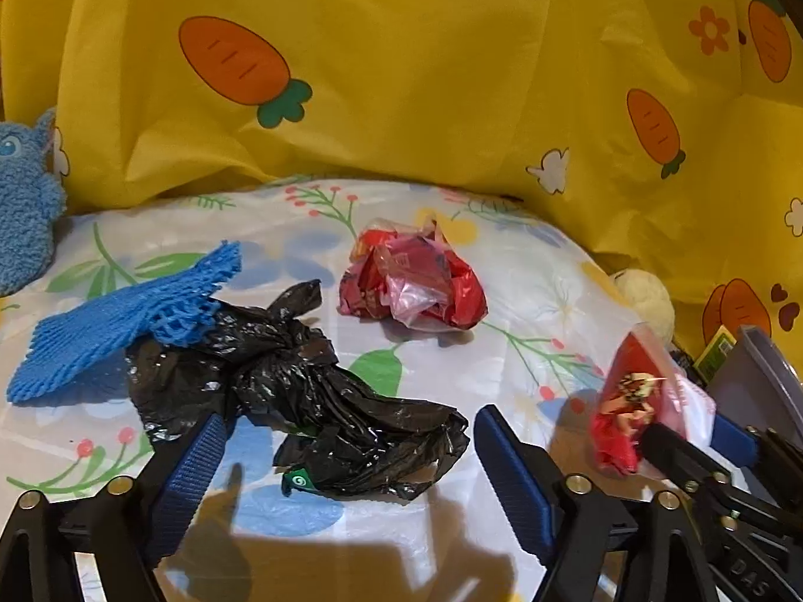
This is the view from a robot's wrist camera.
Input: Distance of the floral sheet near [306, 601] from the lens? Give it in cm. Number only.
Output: 11.0
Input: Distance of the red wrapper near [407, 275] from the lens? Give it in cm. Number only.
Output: 20.6
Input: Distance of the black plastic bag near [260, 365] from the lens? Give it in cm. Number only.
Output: 15.7
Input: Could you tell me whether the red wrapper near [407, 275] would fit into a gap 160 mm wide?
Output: Yes.
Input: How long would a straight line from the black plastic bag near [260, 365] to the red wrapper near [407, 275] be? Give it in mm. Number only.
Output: 100
